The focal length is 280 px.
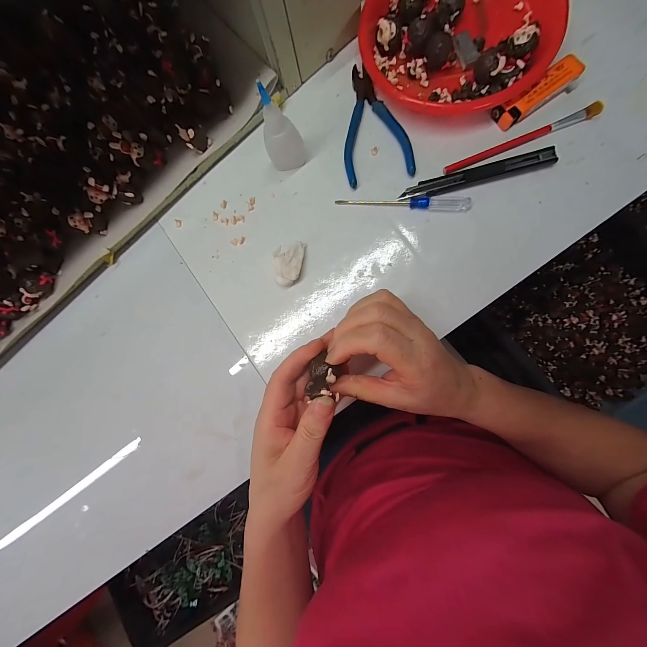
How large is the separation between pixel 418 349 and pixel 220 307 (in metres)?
0.204

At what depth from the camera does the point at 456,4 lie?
0.255m

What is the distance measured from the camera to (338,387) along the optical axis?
21.4 centimetres

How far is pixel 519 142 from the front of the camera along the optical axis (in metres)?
0.257

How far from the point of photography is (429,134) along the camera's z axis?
27.8cm

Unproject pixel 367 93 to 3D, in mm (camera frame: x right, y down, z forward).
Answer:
(45, -233, 279)

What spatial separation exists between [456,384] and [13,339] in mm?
452

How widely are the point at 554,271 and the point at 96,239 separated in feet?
2.903

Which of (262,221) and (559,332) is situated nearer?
(262,221)

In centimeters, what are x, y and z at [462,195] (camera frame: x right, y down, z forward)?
(13.1, -12.1, 26.0)

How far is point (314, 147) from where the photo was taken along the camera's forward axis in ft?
0.946

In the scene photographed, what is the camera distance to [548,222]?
0.828ft

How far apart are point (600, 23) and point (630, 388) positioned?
716 millimetres

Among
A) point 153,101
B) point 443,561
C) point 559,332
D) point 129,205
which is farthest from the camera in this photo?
point 559,332

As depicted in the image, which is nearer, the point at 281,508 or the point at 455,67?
the point at 281,508

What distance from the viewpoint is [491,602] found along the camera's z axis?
14.7 centimetres

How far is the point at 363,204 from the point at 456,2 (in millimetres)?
195

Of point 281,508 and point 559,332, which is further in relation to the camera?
point 559,332

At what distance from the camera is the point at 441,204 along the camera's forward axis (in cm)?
26.5

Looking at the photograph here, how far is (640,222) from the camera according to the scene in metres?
0.655

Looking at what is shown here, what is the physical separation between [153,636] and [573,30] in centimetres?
136.7

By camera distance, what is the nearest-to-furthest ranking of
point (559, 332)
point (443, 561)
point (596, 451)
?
point (443, 561), point (596, 451), point (559, 332)

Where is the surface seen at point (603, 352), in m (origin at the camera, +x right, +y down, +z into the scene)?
(0.648, 0.068, 0.637)
